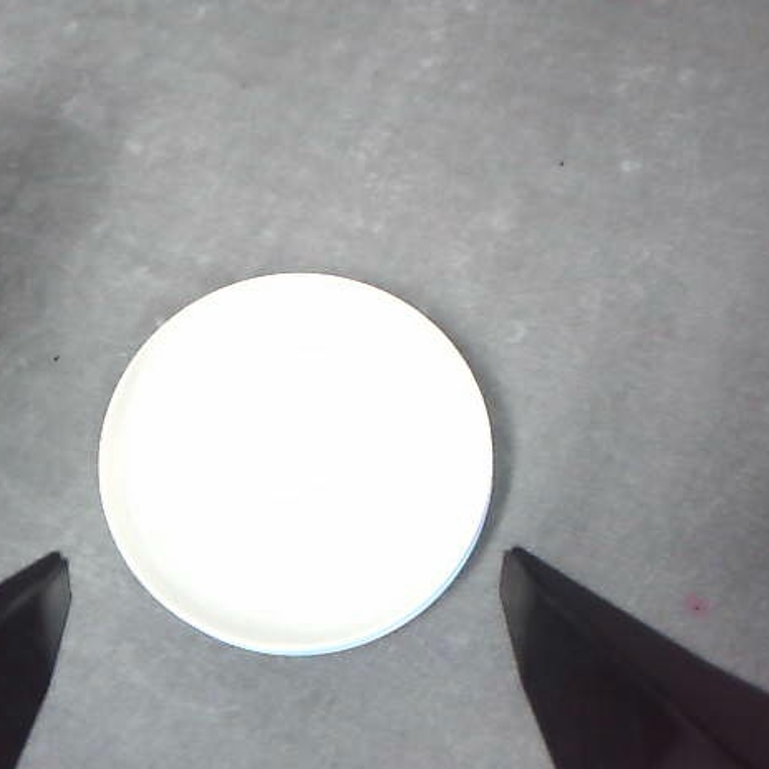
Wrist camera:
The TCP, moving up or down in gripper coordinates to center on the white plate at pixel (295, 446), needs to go 104 millimeters down.
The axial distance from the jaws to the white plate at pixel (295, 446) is 271 millimeters.
